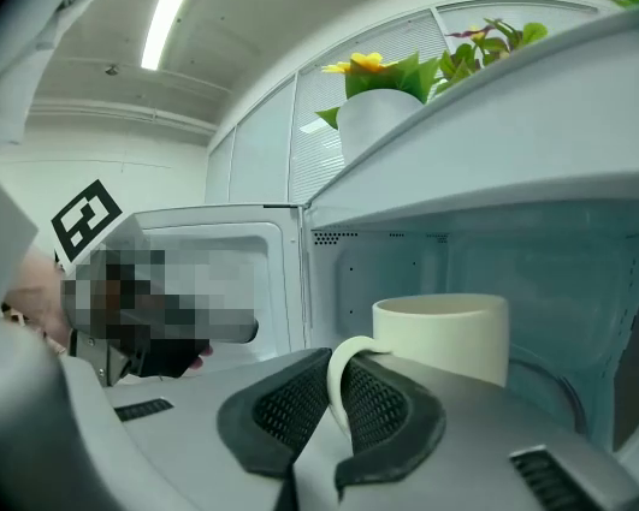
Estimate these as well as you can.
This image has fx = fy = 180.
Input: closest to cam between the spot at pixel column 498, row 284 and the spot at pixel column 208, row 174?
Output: the spot at pixel column 498, row 284
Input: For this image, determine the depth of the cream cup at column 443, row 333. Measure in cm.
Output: roughly 7.2 centimetres
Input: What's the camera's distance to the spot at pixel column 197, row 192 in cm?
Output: roughly 257.1 centimetres
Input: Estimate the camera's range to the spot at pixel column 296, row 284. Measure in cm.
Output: roughly 21.6 centimetres
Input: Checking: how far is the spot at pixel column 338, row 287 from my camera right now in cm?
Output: roughly 24.5 centimetres
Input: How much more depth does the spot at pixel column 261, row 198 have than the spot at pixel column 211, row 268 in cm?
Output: roughly 124.1 centimetres
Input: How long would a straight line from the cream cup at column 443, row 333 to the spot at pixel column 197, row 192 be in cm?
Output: roughly 335.9 centimetres
